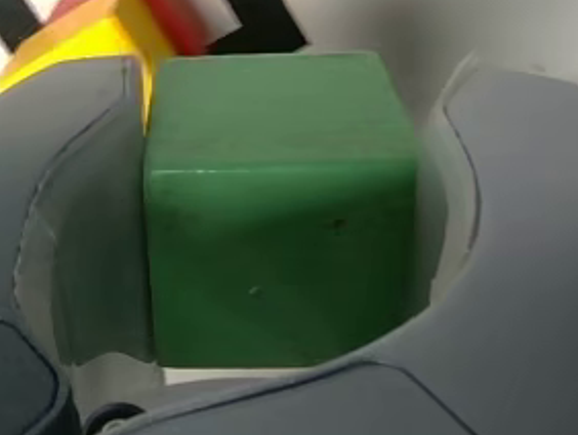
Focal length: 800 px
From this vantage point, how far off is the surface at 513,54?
30.0 centimetres
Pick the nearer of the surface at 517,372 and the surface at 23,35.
the surface at 517,372
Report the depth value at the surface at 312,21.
28.7 centimetres
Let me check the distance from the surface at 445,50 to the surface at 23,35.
15.4 centimetres
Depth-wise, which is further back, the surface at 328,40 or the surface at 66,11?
the surface at 328,40
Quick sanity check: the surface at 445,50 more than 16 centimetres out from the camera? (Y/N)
Y
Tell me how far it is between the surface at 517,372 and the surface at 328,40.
23.7 centimetres
